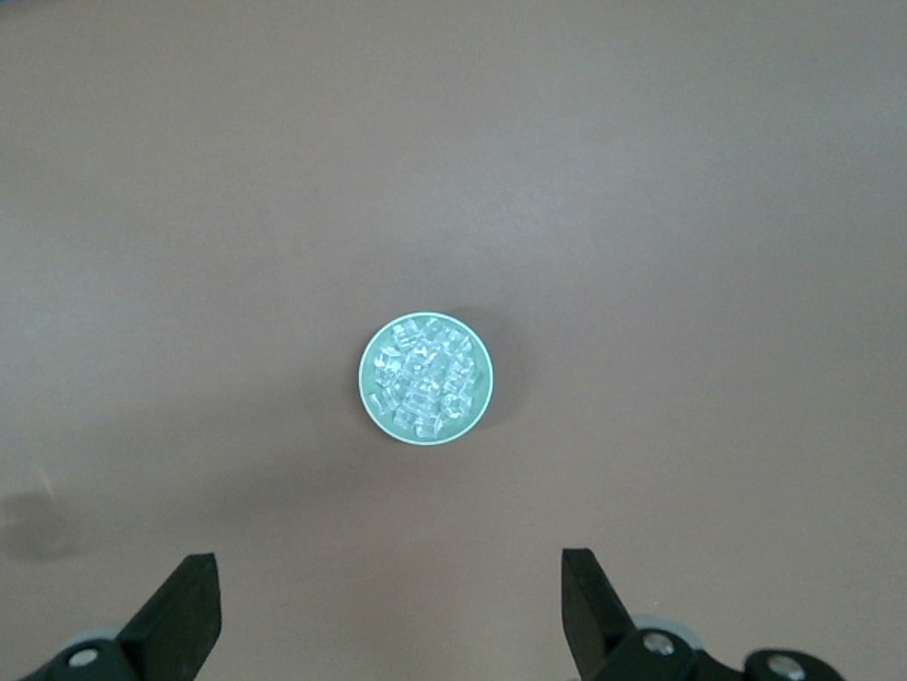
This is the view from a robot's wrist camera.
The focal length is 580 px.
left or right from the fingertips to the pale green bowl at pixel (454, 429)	right
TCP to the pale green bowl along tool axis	42.5 cm
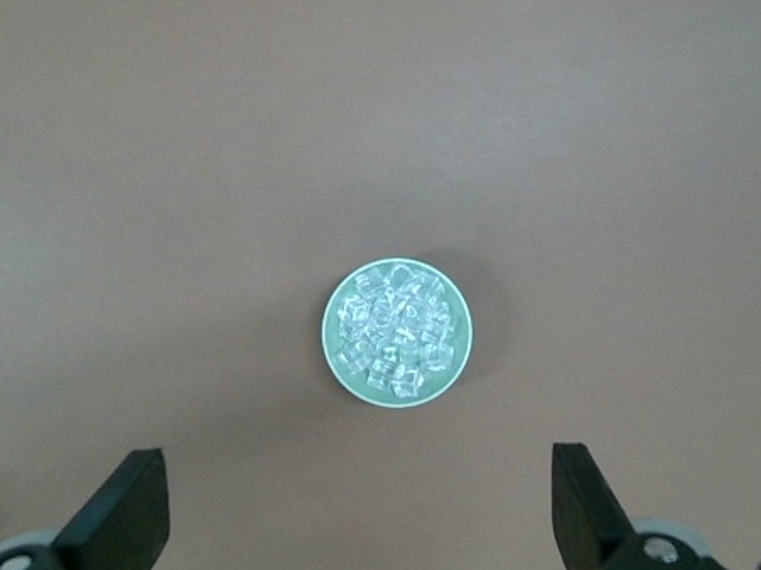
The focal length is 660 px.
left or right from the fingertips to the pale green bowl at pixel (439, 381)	right
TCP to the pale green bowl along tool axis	41.5 cm
